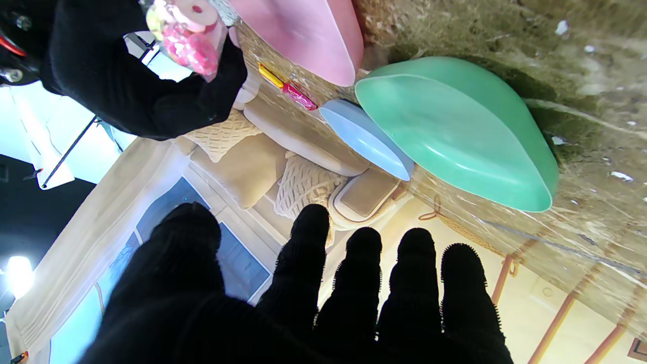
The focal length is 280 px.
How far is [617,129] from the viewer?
112 millimetres

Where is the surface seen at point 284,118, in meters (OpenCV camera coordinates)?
(-0.113, -0.189, 0.760)

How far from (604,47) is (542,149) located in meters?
0.056

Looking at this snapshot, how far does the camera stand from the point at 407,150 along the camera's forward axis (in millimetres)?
255

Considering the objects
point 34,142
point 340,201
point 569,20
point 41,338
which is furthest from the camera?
point 34,142

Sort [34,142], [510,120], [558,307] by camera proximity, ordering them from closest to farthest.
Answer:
[510,120] → [558,307] → [34,142]

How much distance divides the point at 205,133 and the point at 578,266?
90.8cm

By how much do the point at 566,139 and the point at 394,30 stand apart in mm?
106

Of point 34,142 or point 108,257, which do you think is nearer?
point 108,257

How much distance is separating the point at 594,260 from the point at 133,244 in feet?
3.447

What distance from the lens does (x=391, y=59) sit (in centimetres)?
18.1

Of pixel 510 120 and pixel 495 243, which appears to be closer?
pixel 510 120

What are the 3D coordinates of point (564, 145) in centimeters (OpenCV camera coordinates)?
(12.5, -2.2, 14.3)

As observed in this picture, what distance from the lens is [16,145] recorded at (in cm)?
259.0

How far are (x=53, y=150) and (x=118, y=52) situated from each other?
252.5 cm

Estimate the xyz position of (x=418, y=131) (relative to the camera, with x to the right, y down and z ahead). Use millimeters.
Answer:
(78, -46, 232)

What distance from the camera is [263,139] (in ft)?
2.823

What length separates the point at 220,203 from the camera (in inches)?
31.68

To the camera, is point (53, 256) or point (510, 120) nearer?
point (510, 120)

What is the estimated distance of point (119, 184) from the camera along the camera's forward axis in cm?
93.9

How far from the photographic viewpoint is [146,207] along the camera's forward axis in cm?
89.6

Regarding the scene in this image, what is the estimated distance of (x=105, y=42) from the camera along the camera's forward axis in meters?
0.161

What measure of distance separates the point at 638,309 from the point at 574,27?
1.187 feet
